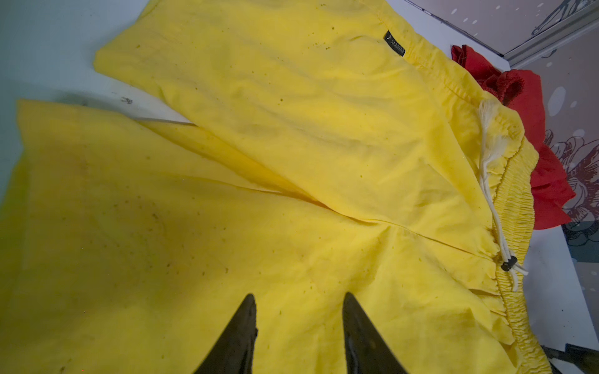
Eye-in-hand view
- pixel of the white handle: not found
- the yellow shorts at [291, 162] distance along gripper axis (centimeters): 10.7
